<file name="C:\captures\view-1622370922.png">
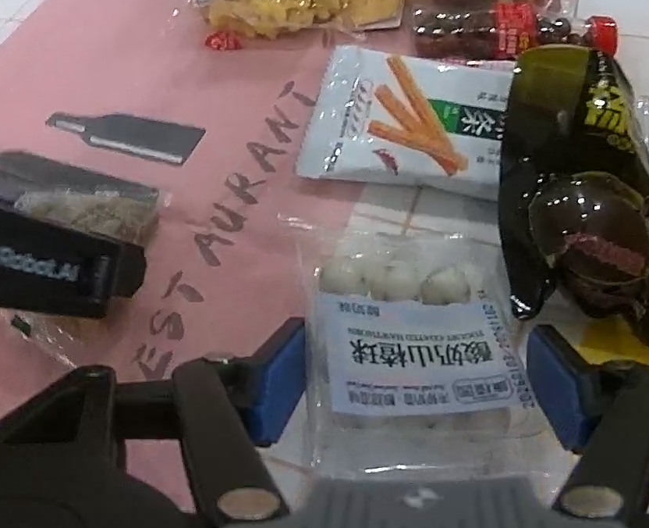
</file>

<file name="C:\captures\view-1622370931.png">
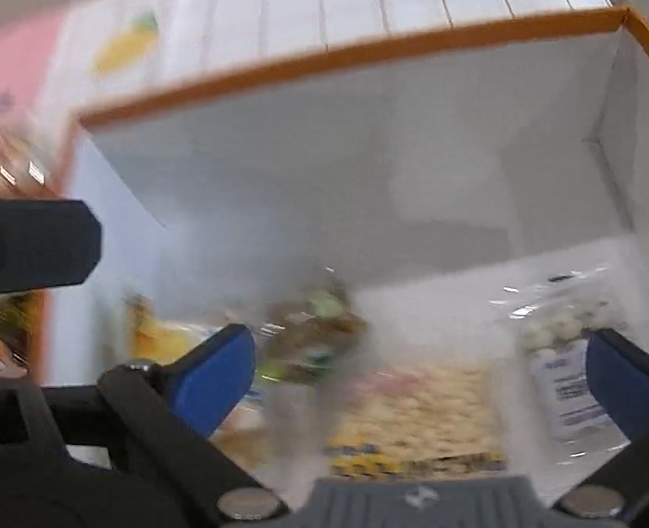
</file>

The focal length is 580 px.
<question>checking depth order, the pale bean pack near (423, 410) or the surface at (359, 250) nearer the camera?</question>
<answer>the pale bean pack near (423, 410)</answer>
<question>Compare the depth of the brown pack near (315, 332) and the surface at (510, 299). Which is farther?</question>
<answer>the surface at (510, 299)</answer>
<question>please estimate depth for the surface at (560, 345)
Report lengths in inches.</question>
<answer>11.0 inches</answer>
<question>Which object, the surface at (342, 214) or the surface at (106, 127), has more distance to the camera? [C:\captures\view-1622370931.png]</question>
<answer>the surface at (342, 214)</answer>
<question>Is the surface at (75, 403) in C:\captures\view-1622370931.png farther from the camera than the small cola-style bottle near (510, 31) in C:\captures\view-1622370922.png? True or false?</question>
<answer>false</answer>
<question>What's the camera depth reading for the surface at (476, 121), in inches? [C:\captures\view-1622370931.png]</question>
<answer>12.2 inches</answer>
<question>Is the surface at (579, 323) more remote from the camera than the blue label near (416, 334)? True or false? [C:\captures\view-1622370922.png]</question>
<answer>true</answer>
